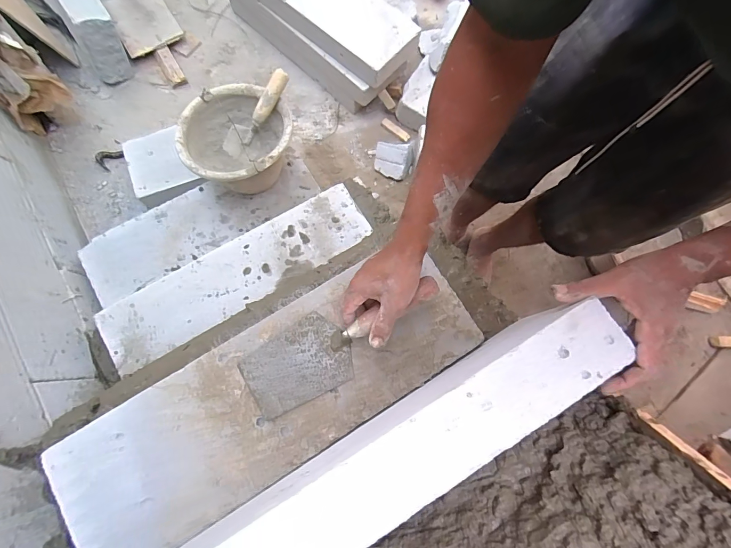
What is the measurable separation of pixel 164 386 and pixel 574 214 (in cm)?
75.5

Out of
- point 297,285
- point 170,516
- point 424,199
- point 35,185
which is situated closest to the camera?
point 424,199

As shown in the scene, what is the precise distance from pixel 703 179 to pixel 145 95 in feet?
5.236

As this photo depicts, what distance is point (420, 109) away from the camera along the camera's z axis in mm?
1193

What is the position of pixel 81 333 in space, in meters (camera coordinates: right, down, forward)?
(-0.651, 0.136, 0.864)

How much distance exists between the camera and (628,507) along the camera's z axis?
0.426 m

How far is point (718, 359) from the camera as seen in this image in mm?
1156

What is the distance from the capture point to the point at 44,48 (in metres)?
1.282

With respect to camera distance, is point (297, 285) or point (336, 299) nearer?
point (336, 299)

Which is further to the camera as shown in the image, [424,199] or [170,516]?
[170,516]

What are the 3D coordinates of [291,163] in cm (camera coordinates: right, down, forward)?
(-20.7, -30.6, 104.9)

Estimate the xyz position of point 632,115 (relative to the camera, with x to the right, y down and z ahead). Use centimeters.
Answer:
(36.7, -21.7, 51.9)

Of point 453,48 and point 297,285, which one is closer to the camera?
point 453,48

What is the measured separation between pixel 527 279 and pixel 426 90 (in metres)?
0.685

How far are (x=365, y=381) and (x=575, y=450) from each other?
0.942 feet

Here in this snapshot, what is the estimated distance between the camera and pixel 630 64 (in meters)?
0.451

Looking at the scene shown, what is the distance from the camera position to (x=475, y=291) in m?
0.661

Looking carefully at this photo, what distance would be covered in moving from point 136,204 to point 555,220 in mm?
1230

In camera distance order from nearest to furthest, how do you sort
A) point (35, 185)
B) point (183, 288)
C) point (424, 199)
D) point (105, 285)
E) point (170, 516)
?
1. point (424, 199)
2. point (170, 516)
3. point (183, 288)
4. point (105, 285)
5. point (35, 185)

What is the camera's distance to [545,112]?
575 mm

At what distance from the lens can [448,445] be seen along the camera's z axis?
0.372 metres

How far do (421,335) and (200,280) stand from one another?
529mm

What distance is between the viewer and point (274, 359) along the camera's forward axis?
54.0cm
